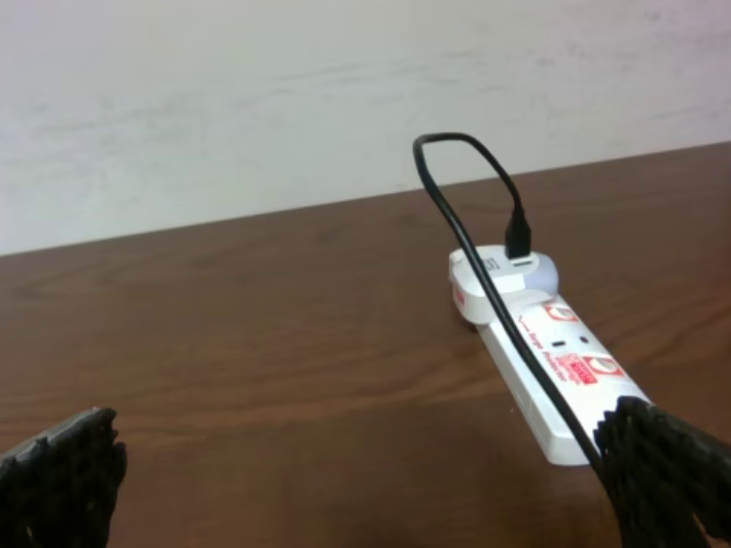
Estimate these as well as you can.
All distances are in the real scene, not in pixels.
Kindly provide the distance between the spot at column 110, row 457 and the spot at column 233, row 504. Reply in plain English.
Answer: Around 8.3 in, point to point.
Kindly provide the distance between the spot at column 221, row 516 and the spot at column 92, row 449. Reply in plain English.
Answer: Around 8.5 in, point to point.
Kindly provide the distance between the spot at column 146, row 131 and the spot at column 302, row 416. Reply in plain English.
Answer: Around 15.8 in, point to point.
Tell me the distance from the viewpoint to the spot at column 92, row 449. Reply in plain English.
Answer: I'd say 3.3 in.
